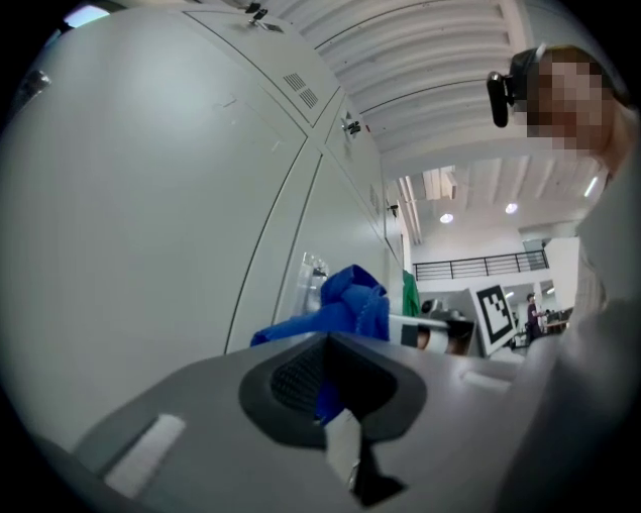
* **front-most of the spot at (292, 273), the spot at (438, 293):** the spot at (292, 273)
* **the spot at (325, 230) camera distance:** 18cm
* **estimated 3D distance, the spot at (438, 293) to the spot at (292, 273):** 685cm
* **distance from camera to the spot at (426, 187):** 396cm
